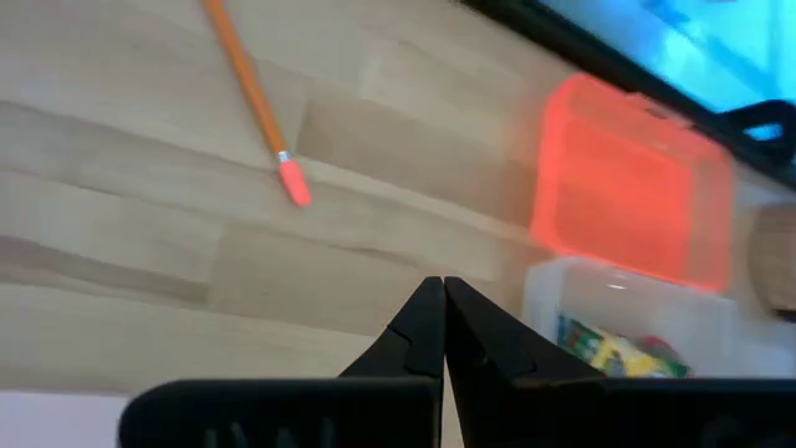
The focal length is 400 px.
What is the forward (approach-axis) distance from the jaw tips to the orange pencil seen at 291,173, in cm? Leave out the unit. 12.9
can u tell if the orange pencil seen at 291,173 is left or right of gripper left
